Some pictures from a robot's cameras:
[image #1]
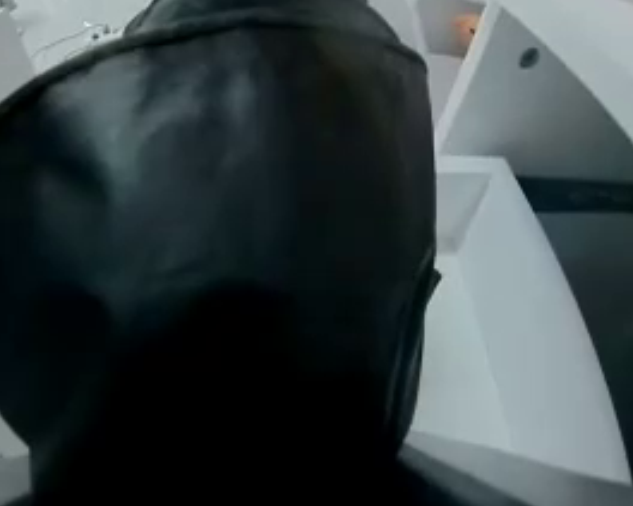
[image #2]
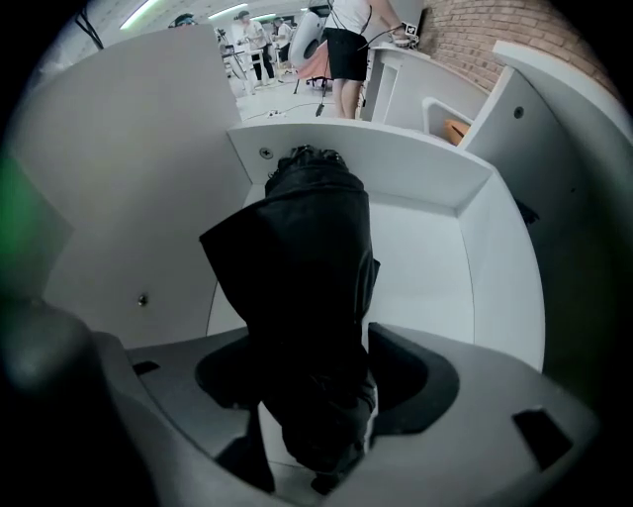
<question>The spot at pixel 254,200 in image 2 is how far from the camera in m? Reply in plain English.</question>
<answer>Relative to the camera, the spot at pixel 254,200 in image 2 sits at a depth of 0.170 m.</answer>
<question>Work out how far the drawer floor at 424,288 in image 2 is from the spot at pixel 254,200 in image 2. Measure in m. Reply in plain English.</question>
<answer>The distance of the drawer floor at 424,288 in image 2 from the spot at pixel 254,200 in image 2 is about 0.214 m.</answer>
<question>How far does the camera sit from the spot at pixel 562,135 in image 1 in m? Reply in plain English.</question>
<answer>Judging by eye, the spot at pixel 562,135 in image 1 is 0.244 m from the camera.</answer>
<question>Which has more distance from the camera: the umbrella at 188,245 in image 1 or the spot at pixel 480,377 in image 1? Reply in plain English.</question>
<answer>From the camera's viewpoint, the farther of the spot at pixel 480,377 in image 1 and the umbrella at 188,245 in image 1 is the spot at pixel 480,377 in image 1.</answer>
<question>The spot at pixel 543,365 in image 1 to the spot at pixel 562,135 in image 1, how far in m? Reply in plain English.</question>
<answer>The segment joining the spot at pixel 543,365 in image 1 and the spot at pixel 562,135 in image 1 has a length of 0.166 m.</answer>
